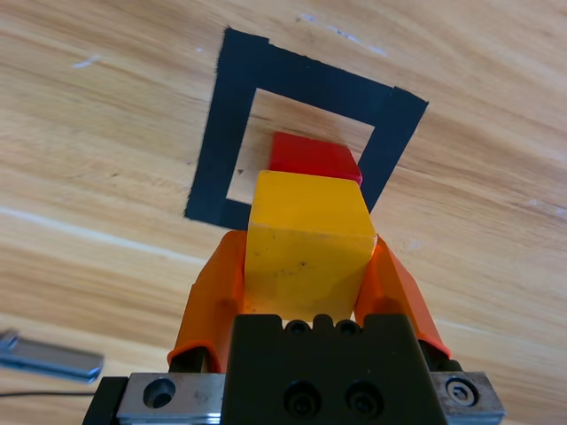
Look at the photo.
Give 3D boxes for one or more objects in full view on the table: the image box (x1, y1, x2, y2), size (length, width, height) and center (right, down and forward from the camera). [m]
red block: [269, 132, 362, 185]; [0.039, 0.007, 0.038]; [0.014, -0.028, 0.164] m

